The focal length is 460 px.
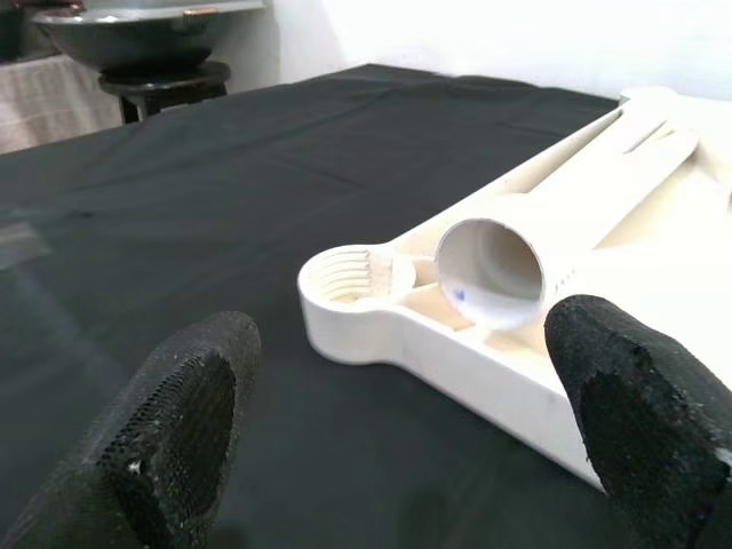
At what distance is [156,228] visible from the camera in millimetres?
330

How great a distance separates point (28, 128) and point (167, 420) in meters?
1.157

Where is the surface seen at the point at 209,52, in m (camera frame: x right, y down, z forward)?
(-0.289, -0.402, 0.859)

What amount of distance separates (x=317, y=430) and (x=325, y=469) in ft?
0.058

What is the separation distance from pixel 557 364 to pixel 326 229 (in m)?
0.247

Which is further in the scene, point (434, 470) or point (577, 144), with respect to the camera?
point (577, 144)

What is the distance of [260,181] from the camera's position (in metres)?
0.401

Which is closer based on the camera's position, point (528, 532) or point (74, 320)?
point (528, 532)

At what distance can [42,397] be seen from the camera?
202 mm

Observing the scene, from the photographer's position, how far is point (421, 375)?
0.202 meters

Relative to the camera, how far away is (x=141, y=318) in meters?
0.248

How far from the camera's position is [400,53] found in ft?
2.549

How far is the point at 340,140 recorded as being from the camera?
49.0cm

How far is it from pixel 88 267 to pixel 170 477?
0.269 metres

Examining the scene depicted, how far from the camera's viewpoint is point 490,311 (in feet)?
0.637

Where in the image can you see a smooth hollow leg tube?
[502, 263]

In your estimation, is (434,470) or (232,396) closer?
(232,396)

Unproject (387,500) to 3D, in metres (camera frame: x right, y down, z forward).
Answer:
(0.008, 0.084, 0.166)
